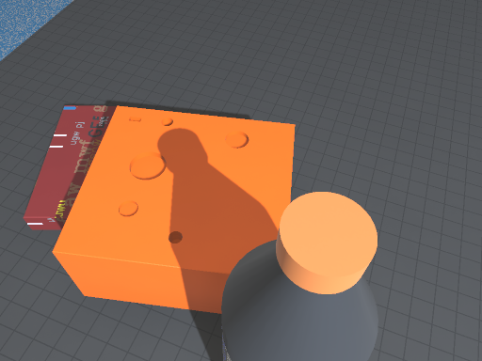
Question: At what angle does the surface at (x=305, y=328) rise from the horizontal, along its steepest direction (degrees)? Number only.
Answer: 64

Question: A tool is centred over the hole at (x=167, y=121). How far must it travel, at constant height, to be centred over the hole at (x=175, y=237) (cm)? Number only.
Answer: 11.0

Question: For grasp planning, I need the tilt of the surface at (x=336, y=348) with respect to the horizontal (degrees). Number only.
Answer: 64

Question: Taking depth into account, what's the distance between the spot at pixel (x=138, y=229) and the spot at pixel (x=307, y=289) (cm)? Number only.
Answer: 17.8

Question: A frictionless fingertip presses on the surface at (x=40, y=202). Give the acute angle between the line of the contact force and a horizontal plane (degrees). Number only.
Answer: 90

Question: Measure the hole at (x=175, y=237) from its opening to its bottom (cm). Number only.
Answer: 1.1

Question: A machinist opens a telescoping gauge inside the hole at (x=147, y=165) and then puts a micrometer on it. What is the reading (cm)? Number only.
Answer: 2.8

